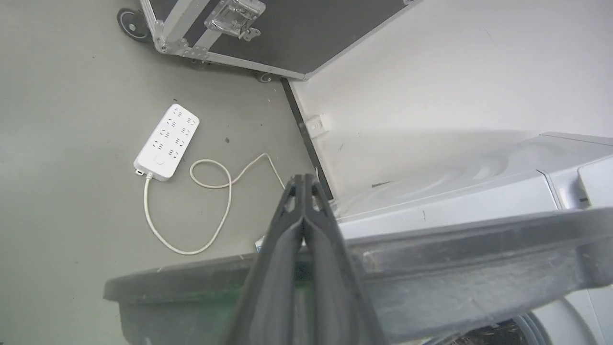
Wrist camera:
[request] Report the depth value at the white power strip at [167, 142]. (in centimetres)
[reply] approx. 66.8 cm
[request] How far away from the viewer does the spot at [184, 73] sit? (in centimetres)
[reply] approx. 83.6 cm
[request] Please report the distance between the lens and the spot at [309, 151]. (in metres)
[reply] approx. 1.258 m
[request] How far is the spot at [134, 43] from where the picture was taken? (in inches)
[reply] approx. 28.6 in
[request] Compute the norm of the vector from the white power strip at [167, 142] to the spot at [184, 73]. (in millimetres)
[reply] approx. 321 mm
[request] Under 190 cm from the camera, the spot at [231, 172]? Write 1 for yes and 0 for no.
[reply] 1
